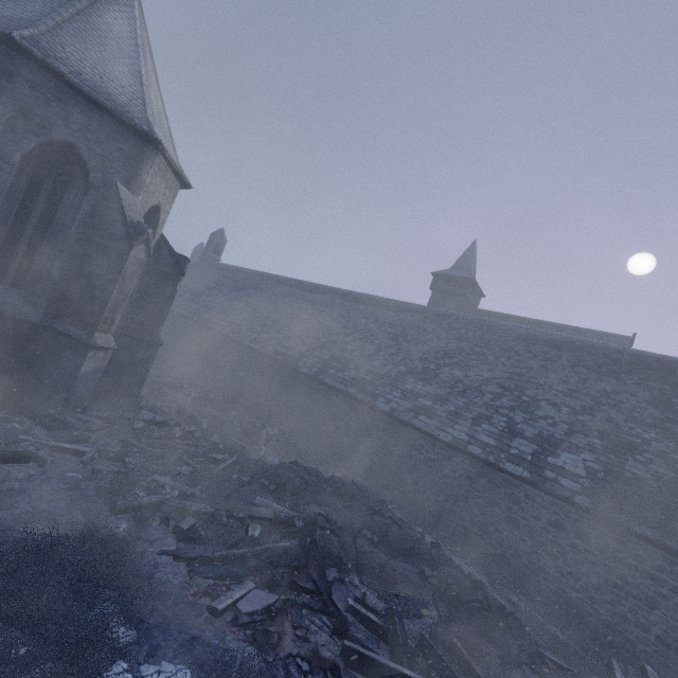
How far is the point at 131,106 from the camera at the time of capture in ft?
28.0

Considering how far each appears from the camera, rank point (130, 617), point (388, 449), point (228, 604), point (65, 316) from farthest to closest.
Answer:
1. point (388, 449)
2. point (65, 316)
3. point (228, 604)
4. point (130, 617)

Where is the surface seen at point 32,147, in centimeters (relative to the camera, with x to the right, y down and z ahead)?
(-657, -410, 727)

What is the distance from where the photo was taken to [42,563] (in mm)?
4320

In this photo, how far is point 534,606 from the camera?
8.30m

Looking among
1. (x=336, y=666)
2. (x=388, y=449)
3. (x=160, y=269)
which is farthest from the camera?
(x=388, y=449)

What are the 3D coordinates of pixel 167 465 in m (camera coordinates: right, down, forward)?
(-4.18, 3.09, 8.28)

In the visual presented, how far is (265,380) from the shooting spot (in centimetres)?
1817

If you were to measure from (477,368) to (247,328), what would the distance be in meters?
13.9

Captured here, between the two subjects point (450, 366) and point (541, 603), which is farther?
point (450, 366)

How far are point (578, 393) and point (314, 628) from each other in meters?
12.2

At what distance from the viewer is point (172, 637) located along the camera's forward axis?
4.33m

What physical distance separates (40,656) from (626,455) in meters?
13.5

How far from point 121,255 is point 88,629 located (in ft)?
24.1

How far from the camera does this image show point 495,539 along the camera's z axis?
1016 cm

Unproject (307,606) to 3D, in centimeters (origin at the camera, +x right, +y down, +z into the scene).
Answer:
(-51, 435, 551)

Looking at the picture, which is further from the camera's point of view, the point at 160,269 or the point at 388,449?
the point at 388,449

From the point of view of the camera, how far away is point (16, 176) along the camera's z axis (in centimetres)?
726

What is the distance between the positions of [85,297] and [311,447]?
9.28 meters

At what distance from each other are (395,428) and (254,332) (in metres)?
11.7

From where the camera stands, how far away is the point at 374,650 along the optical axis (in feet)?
16.2

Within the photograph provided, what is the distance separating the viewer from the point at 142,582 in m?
5.01

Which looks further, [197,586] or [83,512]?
[83,512]
